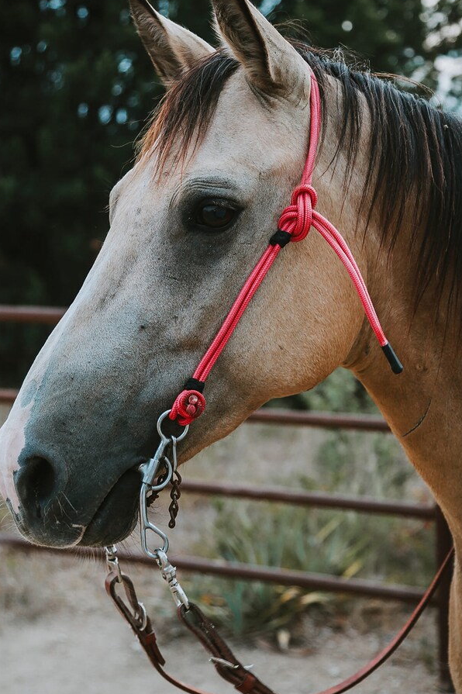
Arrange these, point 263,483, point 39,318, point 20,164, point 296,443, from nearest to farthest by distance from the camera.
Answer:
point 39,318, point 263,483, point 296,443, point 20,164

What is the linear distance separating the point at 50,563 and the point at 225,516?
4.15 feet

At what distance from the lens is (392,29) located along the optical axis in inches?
331

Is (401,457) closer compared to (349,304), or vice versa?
(349,304)

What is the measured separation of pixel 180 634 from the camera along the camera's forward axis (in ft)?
12.2

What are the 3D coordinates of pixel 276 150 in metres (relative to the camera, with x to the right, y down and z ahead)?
(0.09, -0.38, 1.34)

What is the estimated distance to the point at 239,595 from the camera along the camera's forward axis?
12.0ft

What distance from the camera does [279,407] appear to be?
7789 mm

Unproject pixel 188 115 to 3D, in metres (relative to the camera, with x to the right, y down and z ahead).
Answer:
(-0.09, -0.47, 1.38)

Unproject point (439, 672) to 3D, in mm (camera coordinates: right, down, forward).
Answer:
(956, 1493, 3158)

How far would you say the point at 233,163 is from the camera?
131cm

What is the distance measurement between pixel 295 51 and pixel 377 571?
135 inches

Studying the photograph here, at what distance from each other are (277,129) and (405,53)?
26.2 feet

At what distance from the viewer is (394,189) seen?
1.41 metres

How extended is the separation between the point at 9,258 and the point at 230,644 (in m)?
6.52

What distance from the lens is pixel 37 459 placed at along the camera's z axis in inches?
48.2

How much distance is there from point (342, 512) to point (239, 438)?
7.76ft

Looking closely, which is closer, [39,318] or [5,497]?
[5,497]

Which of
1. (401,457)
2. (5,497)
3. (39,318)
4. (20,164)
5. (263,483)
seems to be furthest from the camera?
(20,164)

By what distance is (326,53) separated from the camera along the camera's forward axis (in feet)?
5.30

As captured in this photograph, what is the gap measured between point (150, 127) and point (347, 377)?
344 cm

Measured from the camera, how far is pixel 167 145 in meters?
1.36
